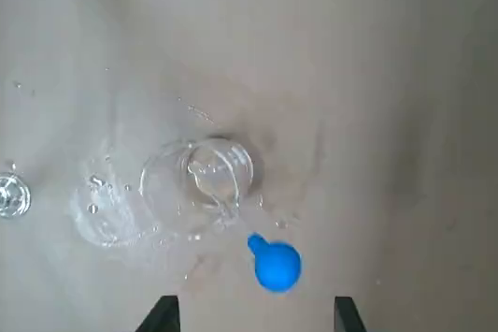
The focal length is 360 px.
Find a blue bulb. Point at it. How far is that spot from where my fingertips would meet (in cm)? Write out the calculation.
Where the fingertips would meet: pixel (258, 308), depth: about 15.6 cm
Blue bulb: pixel (278, 263), depth: about 24.9 cm
Forward = object depth - fingertip depth = 24.9 - 15.6 = 9.3 cm
Right of the fingertips: about 0.9 cm
Down from the fingertips: about 0.2 cm
Distance = sqrt(forward^2 + right^2 + down^2) = sqrt(9.3^2 + 0.9^2 + 0.2^2) = 9.3 cm
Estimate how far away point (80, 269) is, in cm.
47.8
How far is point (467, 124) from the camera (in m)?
0.420
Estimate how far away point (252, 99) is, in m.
0.430
